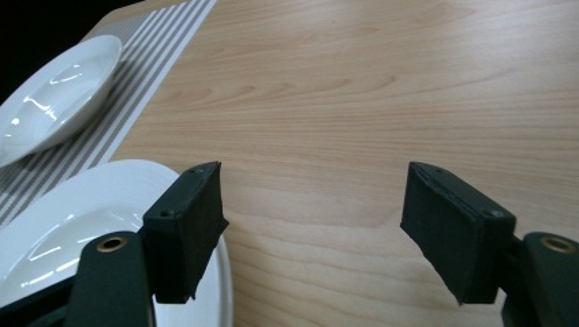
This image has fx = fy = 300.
Prompt: If I'm looking through this camera, how far away is the deep plate at (53, 96) in cm? Spell it out.
Response: forty centimetres

Prompt: Estimate how far the surface at (396, 47) lies from the deep plate at (53, 96) in the physical scene. Answer in cm. Spell it out.
Response: forty-four centimetres

Prompt: What's nearer the camera in this picture, the surface at (361, 248) or the surface at (475, 213)?
Response: the surface at (475, 213)

Prompt: In this picture, how far from the camera is the surface at (90, 123) in cm? Spell it out.
Response: thirty-four centimetres

Prompt: In this image, which is closer: the surface at (396, 47) or the surface at (250, 55)?
Response: the surface at (396, 47)

